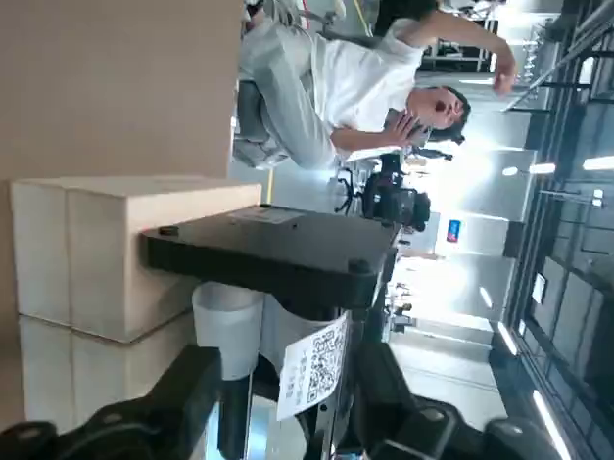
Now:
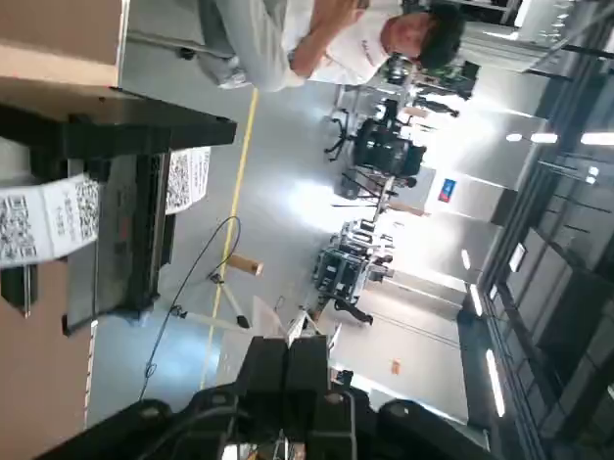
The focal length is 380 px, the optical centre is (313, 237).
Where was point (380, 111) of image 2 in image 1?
[378, 164]
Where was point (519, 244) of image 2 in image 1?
[538, 274]
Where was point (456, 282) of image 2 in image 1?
[480, 322]
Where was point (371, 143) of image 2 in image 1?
[378, 196]
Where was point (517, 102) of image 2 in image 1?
[505, 138]
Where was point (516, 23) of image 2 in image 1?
[490, 70]
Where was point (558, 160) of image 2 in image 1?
[557, 186]
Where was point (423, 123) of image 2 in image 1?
[420, 170]
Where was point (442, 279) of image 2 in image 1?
[465, 320]
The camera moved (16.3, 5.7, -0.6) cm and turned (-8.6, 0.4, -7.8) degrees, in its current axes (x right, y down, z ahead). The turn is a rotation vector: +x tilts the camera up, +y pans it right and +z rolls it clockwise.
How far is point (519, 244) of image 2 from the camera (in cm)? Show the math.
Match in image 1: (538, 274)
Lens distortion: small
With the camera's turn undone = (538, 274) rotated by (8.6, -0.4, 7.8) degrees = (529, 247)
Parallax in x = 529 − 519 = 10 px
Pixels from centre = 529 − 313 = 216 px
Depth = (focal length × move right − pixels from centre × move ahead) ÷ parallax = (380 × 16.3 − 216 × (-0.6)) ÷ 10 = (6194 − (-129.6)) ÷ 10 = 6323.6 ÷ 10 = 632.4 cm
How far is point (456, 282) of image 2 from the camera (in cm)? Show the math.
Match in image 1: (480, 322)
Lens distortion: small
With the camera's turn undone = (480, 322) rotated by (8.6, -0.4, 7.8) degrees = (464, 285)
Parallax in x = 464 − 456 = 8 px, too small to triangulate
Depth ≈ 683.8 cm
